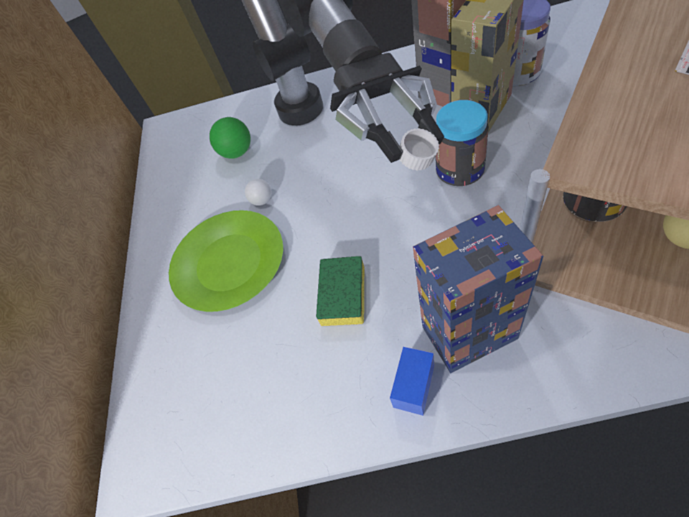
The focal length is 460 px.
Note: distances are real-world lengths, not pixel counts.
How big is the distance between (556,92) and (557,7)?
0.765 ft

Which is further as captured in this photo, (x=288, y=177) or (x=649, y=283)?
(x=288, y=177)

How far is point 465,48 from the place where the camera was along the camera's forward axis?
60.6 cm

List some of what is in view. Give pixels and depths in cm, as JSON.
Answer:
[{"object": "cap", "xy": [418, 148], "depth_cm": 48.4}, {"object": "box", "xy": [485, 52], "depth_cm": 59.5}]

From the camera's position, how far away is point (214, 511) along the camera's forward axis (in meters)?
0.827

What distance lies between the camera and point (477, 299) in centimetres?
39.5

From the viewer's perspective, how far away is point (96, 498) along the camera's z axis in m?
0.547

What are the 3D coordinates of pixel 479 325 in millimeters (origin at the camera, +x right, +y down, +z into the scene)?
(128, 64, 444)

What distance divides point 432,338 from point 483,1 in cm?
42.9

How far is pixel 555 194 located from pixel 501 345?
0.742 feet

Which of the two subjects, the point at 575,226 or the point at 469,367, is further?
the point at 575,226

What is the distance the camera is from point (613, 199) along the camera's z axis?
0.398 m

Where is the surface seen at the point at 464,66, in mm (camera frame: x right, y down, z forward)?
(163, -260, 628)

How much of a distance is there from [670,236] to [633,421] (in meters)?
1.006

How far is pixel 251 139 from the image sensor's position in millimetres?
803

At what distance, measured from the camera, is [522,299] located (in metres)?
0.439

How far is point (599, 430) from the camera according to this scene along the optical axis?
1.295m
